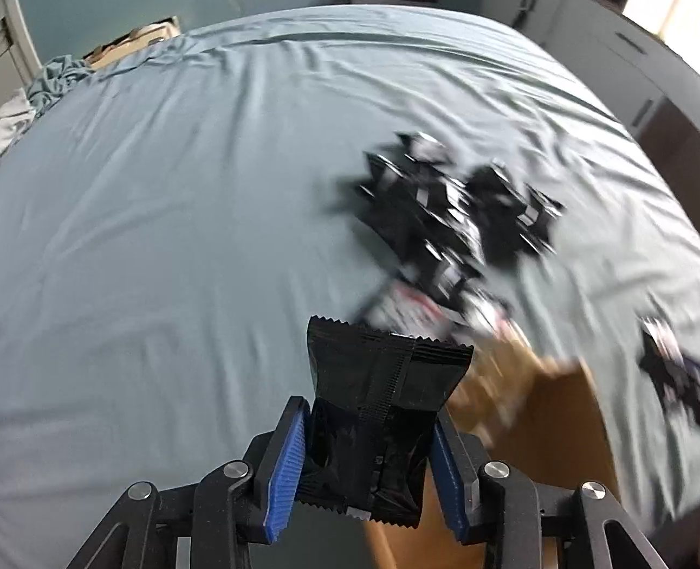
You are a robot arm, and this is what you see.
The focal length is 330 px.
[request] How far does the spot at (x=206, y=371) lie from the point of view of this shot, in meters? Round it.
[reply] 0.25m
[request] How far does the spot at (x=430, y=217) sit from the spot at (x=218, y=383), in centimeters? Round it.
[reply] 23cm
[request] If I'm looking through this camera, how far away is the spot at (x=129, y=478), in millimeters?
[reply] 199mm
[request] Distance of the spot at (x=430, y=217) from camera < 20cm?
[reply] no
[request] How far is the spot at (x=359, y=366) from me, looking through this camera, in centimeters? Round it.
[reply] 10cm
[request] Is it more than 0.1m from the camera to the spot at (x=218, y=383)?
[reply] yes
